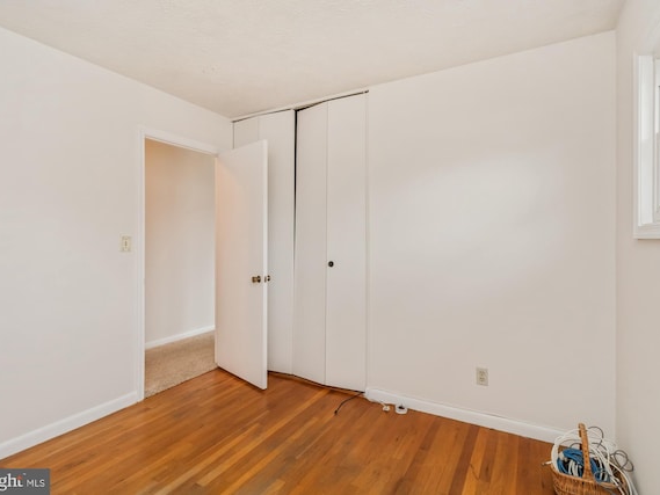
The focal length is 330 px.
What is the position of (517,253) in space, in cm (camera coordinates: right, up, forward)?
(118, -4, 203)

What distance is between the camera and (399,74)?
2349 millimetres

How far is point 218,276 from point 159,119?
1433 millimetres

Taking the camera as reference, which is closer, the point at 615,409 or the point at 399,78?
the point at 615,409

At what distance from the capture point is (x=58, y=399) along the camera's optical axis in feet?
7.08

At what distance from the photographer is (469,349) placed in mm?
2189

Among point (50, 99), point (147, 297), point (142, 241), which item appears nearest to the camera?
point (50, 99)

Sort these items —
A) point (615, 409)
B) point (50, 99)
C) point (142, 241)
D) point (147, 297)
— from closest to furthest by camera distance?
point (615, 409), point (50, 99), point (142, 241), point (147, 297)

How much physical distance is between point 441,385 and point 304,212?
1.73 m

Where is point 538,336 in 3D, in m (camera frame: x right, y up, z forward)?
(1.28, -0.55, 1.98)

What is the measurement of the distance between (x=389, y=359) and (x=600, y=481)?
1307 mm

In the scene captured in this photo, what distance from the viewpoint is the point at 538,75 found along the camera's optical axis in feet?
6.46

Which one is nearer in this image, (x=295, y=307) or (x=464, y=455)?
(x=464, y=455)

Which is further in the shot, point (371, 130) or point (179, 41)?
point (371, 130)

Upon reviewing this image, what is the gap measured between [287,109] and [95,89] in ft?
4.59

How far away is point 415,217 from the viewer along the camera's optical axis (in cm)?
235

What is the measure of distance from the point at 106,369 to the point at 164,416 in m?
0.53

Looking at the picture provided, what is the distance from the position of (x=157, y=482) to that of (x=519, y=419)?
6.86 feet

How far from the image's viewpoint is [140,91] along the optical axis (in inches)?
101

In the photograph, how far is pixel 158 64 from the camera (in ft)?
7.45

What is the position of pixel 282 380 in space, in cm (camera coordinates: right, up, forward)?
(-42, -118, 295)

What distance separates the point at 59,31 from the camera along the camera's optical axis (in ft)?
6.38

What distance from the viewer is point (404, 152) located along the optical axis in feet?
7.85
